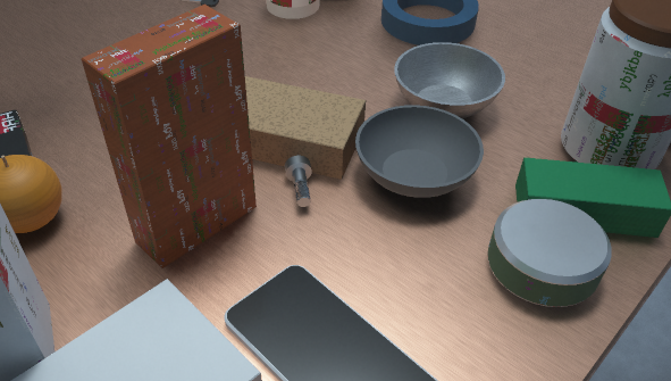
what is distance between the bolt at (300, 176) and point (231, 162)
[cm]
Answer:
Best guess: 7.8 cm.
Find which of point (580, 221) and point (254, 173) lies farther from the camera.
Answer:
Looks like point (254, 173).
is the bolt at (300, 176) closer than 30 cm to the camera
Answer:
No
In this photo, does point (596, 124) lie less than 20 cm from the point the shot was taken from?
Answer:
No
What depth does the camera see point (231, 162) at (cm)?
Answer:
Around 49.8 cm.
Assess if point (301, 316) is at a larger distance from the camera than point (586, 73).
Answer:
No
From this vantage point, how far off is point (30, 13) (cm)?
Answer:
It's about 77.7 cm away.
